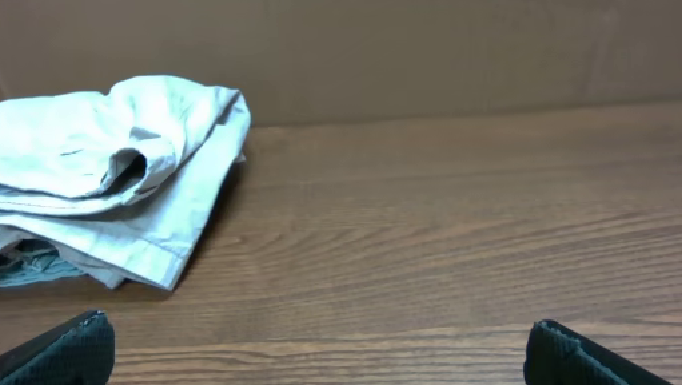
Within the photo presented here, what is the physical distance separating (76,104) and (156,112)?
115mm

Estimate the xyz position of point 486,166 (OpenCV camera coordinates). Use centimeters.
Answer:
(16.4, -3.0, 49.7)

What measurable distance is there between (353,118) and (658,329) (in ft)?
1.39

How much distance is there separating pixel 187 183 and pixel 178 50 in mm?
275

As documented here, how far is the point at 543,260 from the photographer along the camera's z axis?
1.188 ft

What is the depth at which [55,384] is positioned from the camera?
0.07 m

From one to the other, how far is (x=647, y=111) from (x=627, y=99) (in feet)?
0.11

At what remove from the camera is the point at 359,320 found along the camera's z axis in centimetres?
31.6

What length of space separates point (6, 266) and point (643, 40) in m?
0.76

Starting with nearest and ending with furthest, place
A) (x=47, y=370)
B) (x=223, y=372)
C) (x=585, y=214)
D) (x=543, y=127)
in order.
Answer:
1. (x=47, y=370)
2. (x=223, y=372)
3. (x=585, y=214)
4. (x=543, y=127)

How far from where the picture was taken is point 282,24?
21.21 inches

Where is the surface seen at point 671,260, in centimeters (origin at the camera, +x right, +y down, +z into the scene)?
(26.5, 5.4, 35.7)

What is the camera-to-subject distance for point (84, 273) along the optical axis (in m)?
0.36

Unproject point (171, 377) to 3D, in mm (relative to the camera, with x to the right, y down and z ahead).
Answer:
(-111, 121, 280)

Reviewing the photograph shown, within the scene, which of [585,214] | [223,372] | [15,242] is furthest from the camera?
[585,214]

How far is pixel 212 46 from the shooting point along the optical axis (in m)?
0.55

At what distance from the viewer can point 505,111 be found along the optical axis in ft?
2.05

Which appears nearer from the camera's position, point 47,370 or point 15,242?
point 47,370

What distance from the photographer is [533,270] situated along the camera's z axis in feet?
1.16

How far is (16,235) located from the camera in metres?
0.30

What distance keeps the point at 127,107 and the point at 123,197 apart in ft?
0.54

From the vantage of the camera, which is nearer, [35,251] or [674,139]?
[35,251]

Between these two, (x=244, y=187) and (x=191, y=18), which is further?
(x=191, y=18)
